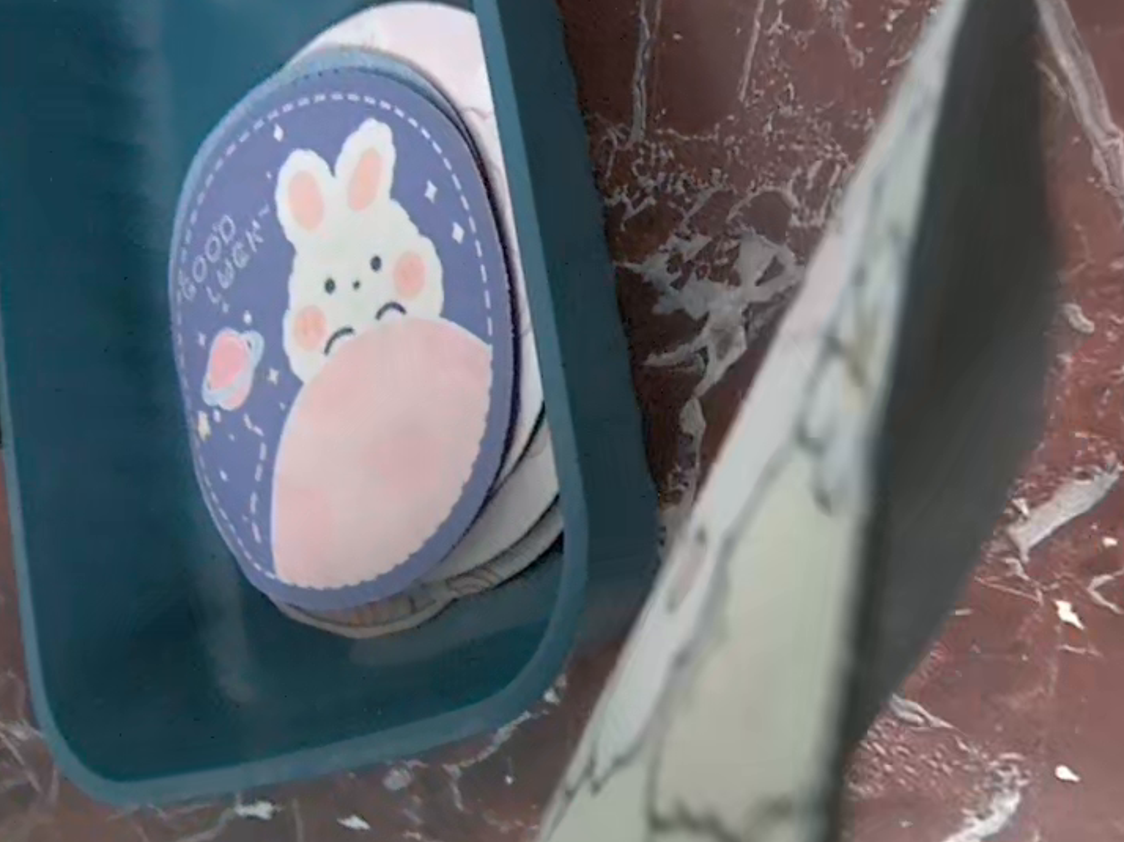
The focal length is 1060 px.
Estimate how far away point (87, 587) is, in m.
0.402
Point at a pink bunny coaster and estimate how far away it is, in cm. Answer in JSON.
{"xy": [348, 339], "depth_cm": 37.0}
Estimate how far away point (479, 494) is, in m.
0.344
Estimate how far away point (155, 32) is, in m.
0.474
